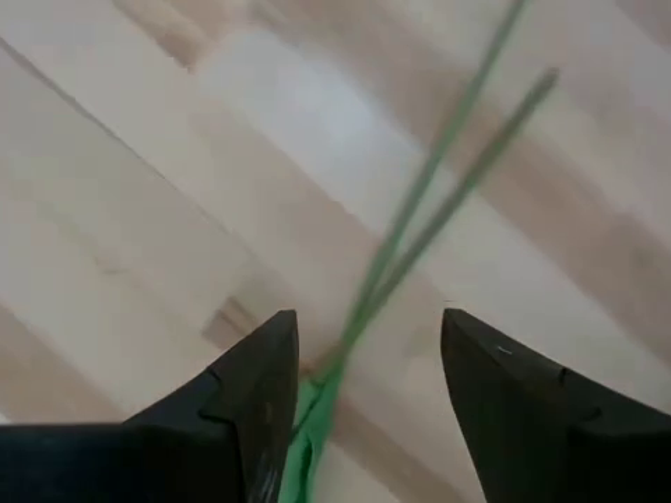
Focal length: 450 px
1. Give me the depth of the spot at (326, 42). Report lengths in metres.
About 0.212 metres
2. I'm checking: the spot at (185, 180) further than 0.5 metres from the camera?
No
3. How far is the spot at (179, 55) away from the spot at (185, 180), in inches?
About 2.3 inches
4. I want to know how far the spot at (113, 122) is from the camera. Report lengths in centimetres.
About 21.1 centimetres
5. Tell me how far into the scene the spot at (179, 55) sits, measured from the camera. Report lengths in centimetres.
About 21.1 centimetres
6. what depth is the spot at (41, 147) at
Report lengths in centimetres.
About 21.1 centimetres
